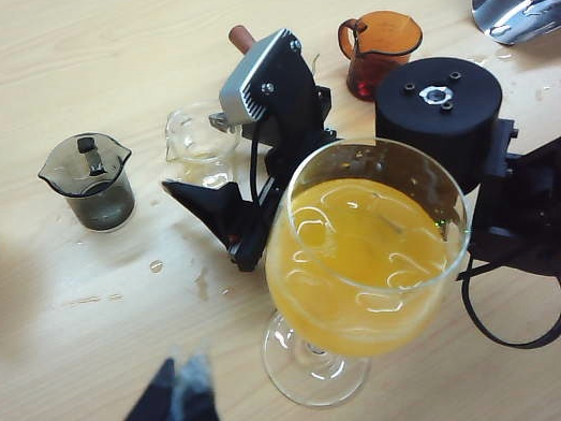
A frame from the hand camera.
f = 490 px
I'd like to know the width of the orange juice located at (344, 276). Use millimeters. It measures about 70 mm.
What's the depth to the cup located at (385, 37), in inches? Roughly 17.1 in.
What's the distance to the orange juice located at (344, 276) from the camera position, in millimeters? 200 mm from the camera.
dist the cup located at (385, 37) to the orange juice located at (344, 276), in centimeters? Just about 30.4 cm.
